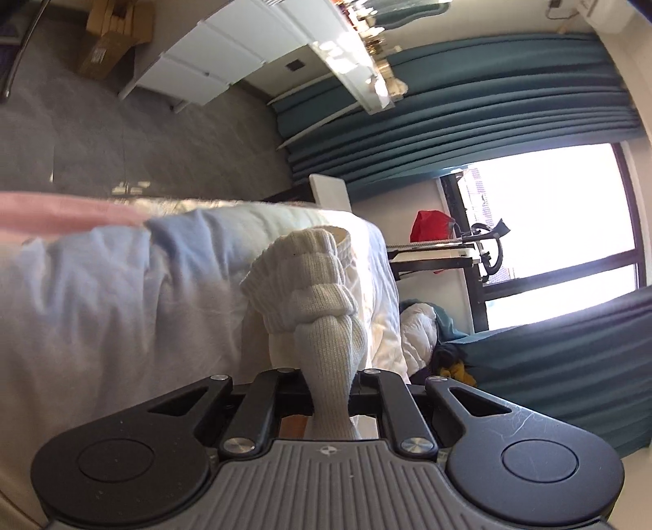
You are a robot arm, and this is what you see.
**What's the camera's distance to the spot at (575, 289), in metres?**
around 1.54m

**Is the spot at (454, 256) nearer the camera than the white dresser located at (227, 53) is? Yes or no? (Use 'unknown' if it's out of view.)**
no

